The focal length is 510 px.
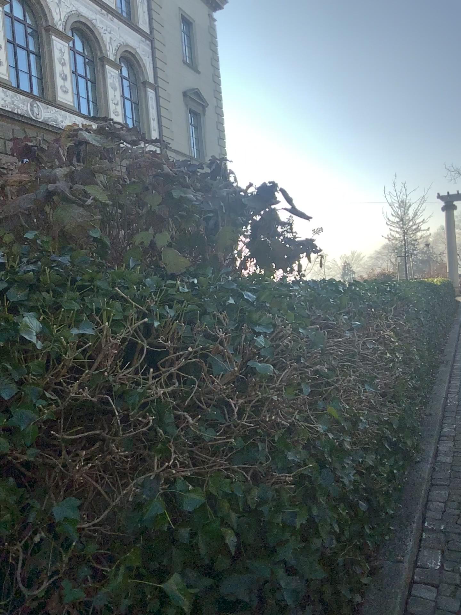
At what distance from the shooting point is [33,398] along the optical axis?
1.18 meters

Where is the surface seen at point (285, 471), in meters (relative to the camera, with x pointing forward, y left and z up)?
(1.66, -0.18, -0.56)

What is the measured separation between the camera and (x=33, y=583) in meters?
1.23

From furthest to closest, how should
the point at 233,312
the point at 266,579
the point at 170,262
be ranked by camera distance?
the point at 170,262 → the point at 233,312 → the point at 266,579

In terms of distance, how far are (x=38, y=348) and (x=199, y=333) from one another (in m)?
0.56

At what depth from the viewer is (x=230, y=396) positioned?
5.67ft

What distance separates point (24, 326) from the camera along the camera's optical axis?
1.28 m

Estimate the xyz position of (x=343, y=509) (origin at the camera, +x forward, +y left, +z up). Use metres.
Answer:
(2.01, -0.45, -0.82)

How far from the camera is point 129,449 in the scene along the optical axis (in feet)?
4.69

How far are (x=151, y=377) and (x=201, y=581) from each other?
0.58 meters

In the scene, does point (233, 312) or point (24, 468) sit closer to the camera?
point (24, 468)

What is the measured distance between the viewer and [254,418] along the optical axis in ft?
5.75

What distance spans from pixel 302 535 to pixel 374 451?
116cm

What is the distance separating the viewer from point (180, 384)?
1741 millimetres

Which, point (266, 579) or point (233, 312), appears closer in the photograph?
point (266, 579)

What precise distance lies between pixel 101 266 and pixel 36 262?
29 cm

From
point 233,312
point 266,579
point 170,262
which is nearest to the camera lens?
point 266,579

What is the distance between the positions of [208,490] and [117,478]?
31 centimetres

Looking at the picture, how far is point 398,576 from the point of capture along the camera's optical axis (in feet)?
8.35

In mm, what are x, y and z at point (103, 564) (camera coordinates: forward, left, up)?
(1374, 341, -712)

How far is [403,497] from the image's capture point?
3.41m

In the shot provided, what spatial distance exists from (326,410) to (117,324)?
922 mm

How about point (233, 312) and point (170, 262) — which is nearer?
point (233, 312)
